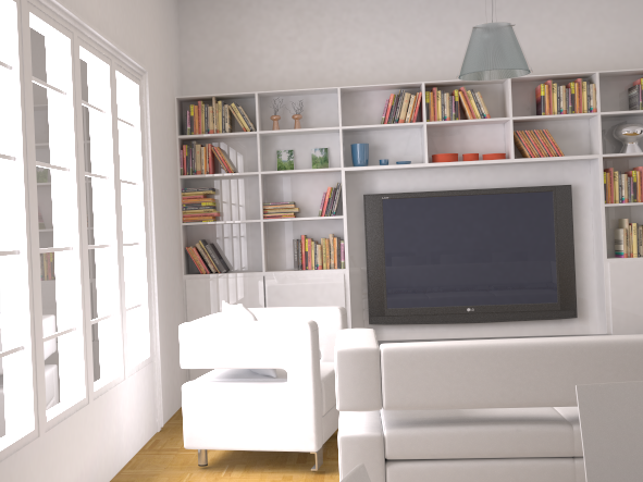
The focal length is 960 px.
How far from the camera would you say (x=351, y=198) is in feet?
26.4

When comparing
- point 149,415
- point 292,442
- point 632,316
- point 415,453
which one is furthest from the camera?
point 632,316

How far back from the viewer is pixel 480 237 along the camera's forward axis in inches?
313

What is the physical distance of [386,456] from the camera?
13.0 feet

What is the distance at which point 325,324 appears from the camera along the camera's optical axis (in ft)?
20.3

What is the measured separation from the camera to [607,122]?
7.99 m

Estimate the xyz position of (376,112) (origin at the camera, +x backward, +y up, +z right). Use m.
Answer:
(-8.04, 1.06, 0.45)

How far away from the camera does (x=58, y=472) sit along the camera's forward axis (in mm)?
4364

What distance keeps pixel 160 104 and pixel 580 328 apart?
381cm

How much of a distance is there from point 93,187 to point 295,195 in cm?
293

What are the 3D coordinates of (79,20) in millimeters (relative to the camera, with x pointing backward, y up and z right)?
(-4910, 1146, -1252)

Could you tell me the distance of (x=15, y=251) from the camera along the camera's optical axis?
4036 millimetres

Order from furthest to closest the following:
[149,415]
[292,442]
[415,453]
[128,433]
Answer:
[149,415] → [128,433] → [292,442] → [415,453]

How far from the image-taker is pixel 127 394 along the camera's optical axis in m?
5.77

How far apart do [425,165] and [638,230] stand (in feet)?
5.62

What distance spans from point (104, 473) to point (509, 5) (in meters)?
5.11

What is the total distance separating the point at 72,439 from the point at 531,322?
14.8ft

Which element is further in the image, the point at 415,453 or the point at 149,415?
the point at 149,415

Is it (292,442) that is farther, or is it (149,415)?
(149,415)

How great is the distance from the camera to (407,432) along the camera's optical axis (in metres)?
3.97

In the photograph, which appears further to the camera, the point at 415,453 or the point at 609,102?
the point at 609,102

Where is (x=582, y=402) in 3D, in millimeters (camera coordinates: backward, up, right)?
(-2438, -396, 639)

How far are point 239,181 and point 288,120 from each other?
0.65 meters
